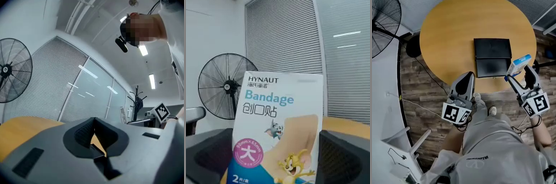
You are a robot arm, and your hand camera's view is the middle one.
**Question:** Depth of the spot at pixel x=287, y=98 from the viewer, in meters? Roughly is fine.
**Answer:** Looks like 0.10 m.

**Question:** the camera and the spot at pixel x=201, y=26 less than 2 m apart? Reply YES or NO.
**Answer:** YES

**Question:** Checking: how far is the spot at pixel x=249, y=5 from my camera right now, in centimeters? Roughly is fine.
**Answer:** I'd say 133 cm.

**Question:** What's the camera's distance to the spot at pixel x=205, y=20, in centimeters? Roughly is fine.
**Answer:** Maybe 115 cm.

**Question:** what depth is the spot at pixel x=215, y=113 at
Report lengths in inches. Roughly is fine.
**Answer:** Roughly 46 in.

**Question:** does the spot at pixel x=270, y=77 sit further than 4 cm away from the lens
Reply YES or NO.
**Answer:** YES

